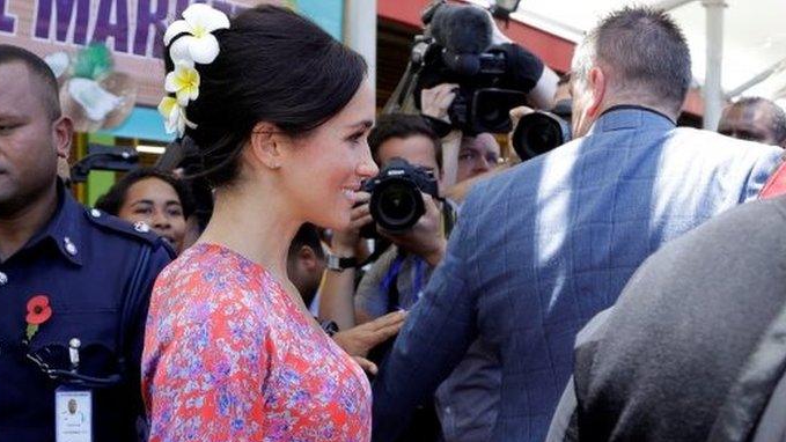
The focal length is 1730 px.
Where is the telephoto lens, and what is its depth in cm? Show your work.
Position in the image: (399, 194)
Opposite edges: (382, 229), (414, 166)
Span in the image = sqrt((414 - 382)^2 + (229 - 166)^2) = 71 px
True span ≈ 13.9 cm
Depth = focal length * true span / span in the image = 1730 * 13.9 / 71 = 338.7 cm
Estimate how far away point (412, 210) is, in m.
3.36
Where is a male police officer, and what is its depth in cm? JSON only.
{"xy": [37, 314], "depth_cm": 293.5}
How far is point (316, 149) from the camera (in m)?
2.50
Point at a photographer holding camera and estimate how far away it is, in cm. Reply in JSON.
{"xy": [397, 291], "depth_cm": 362.4}
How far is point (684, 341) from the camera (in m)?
1.85
